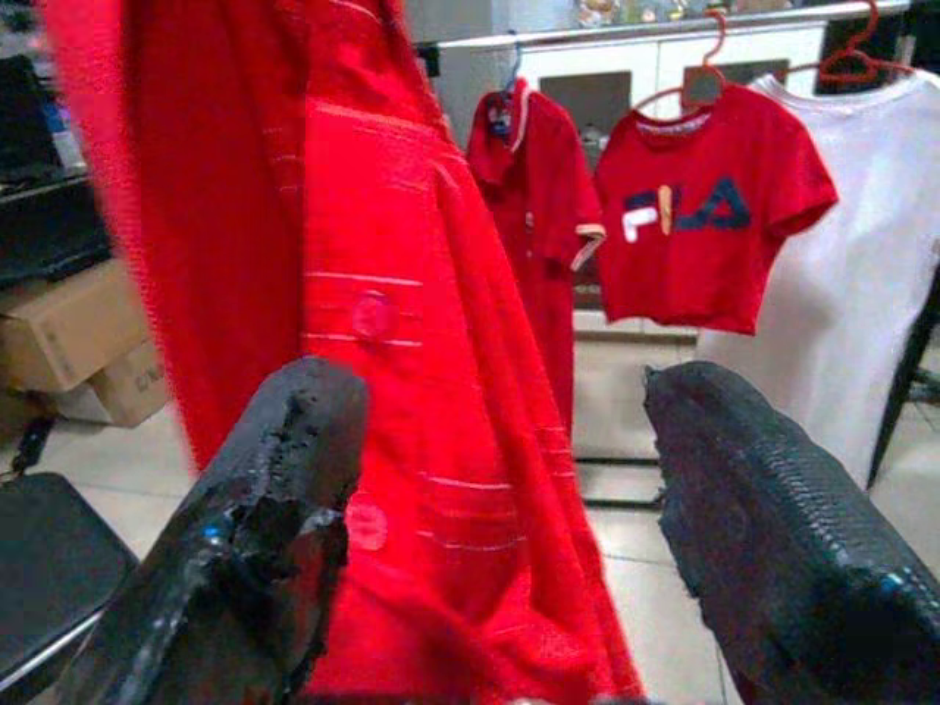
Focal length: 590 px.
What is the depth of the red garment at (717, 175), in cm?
86.6
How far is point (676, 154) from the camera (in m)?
0.91
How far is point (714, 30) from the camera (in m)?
0.84
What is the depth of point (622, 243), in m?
1.01
